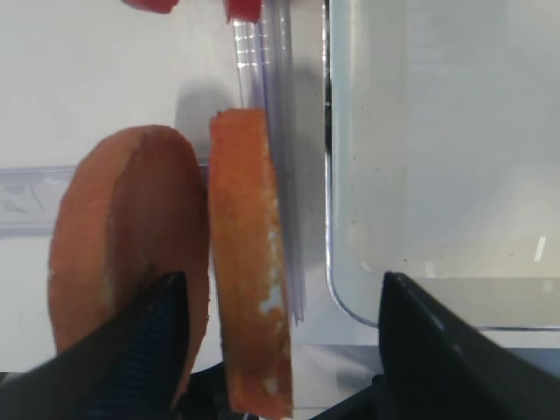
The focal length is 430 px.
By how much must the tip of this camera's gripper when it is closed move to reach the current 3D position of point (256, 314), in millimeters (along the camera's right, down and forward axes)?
(-7, 1, -20)

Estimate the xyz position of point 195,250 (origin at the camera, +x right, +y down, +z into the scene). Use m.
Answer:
(-0.033, 0.023, 0.167)

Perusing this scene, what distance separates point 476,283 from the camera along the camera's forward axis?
20.2cm

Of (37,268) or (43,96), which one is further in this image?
(37,268)

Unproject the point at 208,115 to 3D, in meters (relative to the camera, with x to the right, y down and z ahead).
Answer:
(-0.031, -0.032, 0.183)

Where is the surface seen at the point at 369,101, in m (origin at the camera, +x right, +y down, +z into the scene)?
(0.036, -0.036, 0.174)

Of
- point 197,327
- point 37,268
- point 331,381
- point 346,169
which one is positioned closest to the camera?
point 197,327

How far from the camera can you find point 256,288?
100 millimetres

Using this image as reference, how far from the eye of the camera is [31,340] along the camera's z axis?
24.4cm

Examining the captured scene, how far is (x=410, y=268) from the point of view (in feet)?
0.675

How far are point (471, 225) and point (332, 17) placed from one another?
0.109 metres

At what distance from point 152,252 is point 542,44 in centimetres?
15.6

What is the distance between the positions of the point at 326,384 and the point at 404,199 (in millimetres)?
440

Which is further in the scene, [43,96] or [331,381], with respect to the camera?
[331,381]

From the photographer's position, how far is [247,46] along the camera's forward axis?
0.557ft

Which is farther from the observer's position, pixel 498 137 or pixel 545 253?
pixel 545 253

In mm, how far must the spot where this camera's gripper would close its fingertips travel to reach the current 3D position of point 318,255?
88

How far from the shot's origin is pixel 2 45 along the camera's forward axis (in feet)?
0.579

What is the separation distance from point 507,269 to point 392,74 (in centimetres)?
10.8

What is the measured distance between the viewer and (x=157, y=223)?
0.132 m

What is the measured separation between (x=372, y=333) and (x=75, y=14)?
0.201 metres

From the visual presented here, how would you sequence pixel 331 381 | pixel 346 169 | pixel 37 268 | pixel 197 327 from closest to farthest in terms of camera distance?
1. pixel 197 327
2. pixel 346 169
3. pixel 37 268
4. pixel 331 381

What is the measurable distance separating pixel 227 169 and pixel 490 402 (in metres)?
0.070

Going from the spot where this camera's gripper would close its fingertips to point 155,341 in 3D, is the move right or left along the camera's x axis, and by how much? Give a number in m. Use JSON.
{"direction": "left", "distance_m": 0.028}

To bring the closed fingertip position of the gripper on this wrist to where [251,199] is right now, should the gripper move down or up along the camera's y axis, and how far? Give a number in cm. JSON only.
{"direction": "up", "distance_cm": 2.6}

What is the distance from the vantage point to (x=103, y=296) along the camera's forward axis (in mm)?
104

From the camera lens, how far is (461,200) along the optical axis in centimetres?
18.9
